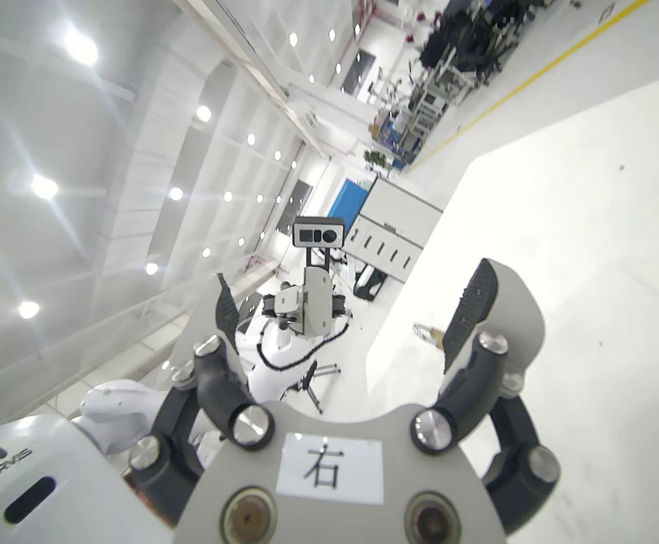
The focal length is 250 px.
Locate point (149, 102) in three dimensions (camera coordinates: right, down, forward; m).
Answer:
(-2.081, -1.851, 2.636)

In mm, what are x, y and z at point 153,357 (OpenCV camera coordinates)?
(-3086, 1644, 4110)

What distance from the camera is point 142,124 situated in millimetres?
2696

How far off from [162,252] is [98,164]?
174.4 centimetres

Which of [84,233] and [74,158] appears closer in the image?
[74,158]

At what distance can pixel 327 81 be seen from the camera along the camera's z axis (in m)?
5.580

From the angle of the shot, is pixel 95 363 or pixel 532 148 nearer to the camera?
pixel 532 148

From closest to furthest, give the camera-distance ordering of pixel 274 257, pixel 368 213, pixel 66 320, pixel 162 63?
pixel 368 213, pixel 162 63, pixel 66 320, pixel 274 257

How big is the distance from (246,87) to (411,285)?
457.0 cm

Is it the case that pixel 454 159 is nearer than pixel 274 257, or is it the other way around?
pixel 454 159

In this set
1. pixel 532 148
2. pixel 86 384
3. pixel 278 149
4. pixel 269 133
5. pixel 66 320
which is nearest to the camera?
pixel 532 148

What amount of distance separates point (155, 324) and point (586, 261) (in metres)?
5.624

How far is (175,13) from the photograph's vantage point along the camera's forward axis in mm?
2347

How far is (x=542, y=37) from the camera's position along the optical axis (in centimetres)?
214.7

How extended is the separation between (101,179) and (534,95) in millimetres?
4367

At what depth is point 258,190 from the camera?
5.386 meters

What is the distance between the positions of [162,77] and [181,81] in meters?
0.270

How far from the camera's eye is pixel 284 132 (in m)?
5.370

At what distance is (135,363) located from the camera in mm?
3863

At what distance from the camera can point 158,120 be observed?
2.832 meters

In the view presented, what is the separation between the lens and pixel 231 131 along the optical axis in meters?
3.999

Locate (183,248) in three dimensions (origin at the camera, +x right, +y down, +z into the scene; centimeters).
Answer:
(-259.7, -26.7, 427.2)

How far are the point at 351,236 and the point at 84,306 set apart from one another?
3694 millimetres
